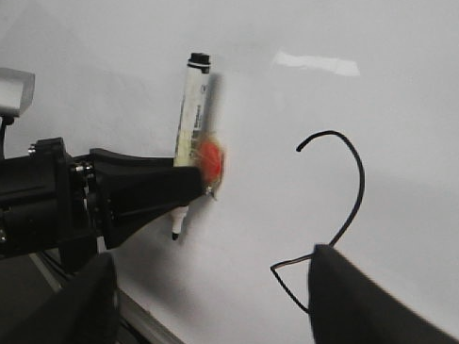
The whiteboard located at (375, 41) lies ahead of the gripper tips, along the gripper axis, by 0.145 meters.
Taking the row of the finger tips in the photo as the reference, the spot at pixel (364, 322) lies below it.
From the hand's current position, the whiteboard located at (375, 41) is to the right.
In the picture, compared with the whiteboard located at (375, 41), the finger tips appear lower.
